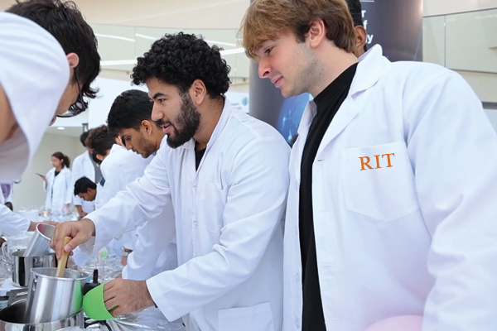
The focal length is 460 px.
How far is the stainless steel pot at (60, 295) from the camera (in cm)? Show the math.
Edges: (27, 296), (82, 296)
Real size ≈ 12.4 cm
Apparent size = 82 − 27 = 55 px
Distance from the camera = focal length × real size / apparent size = 460 × 12.4 / 55 = 103.7 cm
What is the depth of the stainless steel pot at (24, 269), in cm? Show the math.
Edges: (1, 259), (55, 259)
Real size ≈ 18.8 cm
Apparent size = 55 − 1 = 54 px
Distance from the camera = focal length × real size / apparent size = 460 × 18.8 / 54 = 160.1 cm
